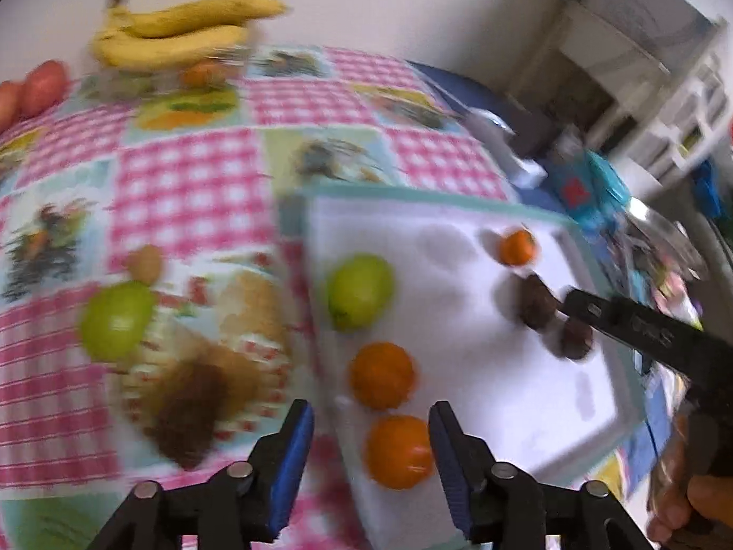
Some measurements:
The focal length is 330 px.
For the green apple at x=360, y=287, the width is 4 centimetres.
Measured from the camera, the farther of the green apple at x=360, y=287 and the orange at x=399, y=454 is the green apple.
